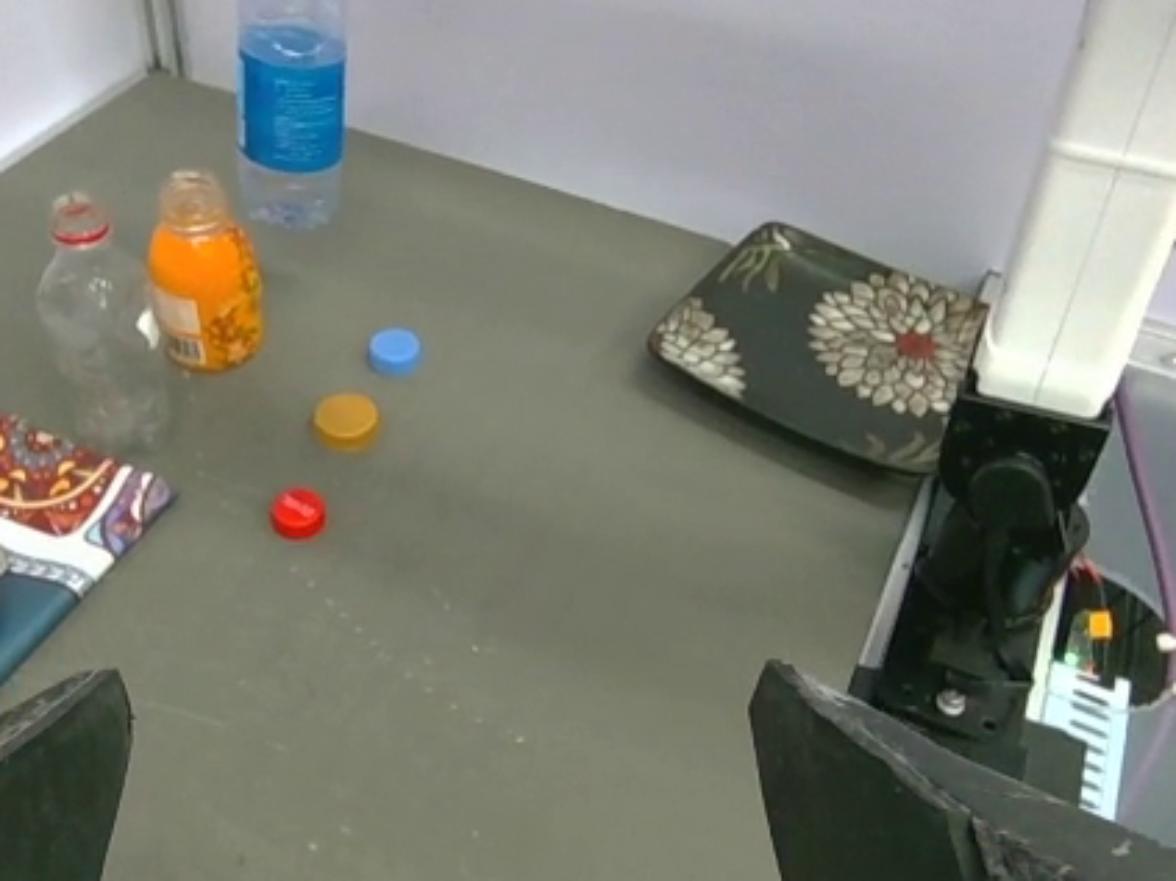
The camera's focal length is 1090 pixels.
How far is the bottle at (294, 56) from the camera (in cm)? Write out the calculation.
Real size ≈ 6.0 cm
Endpoints: (241, 54), (346, 58)
Apparent size = √((346 - 241)² + (58 - 54)²) = 105 px
Depth = focal length × real size / apparent size = 1090 × 6.0 / 105 = 62.3 cm
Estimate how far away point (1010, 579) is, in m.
0.53
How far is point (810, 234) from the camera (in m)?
0.77
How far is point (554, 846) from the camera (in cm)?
49.1
